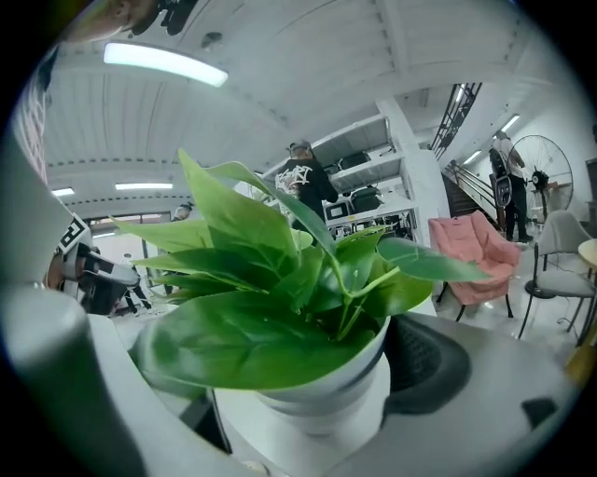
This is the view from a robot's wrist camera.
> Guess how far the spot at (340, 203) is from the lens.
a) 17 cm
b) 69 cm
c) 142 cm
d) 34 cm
c) 142 cm
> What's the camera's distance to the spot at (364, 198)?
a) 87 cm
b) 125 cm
b) 125 cm
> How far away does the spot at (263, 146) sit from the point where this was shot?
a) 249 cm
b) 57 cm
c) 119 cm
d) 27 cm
a) 249 cm
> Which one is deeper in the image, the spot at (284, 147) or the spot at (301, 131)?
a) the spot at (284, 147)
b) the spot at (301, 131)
a) the spot at (284, 147)
